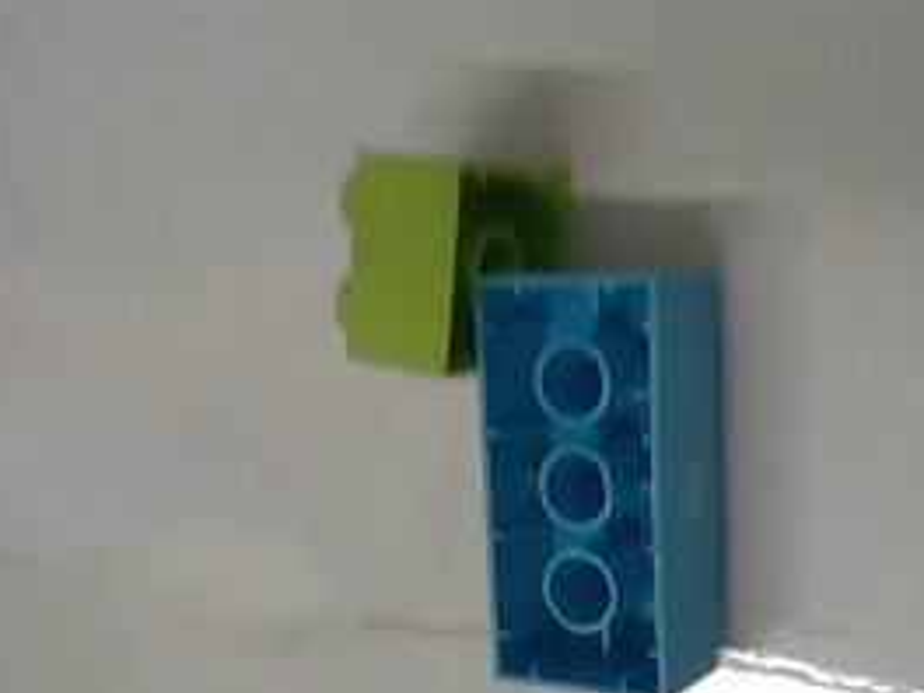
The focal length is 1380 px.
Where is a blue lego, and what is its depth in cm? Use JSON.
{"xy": [603, 432], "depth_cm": 21.0}
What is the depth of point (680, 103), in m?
0.21
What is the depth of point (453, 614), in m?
0.25
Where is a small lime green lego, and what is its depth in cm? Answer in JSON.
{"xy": [432, 222], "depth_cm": 20.2}
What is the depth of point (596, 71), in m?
0.22
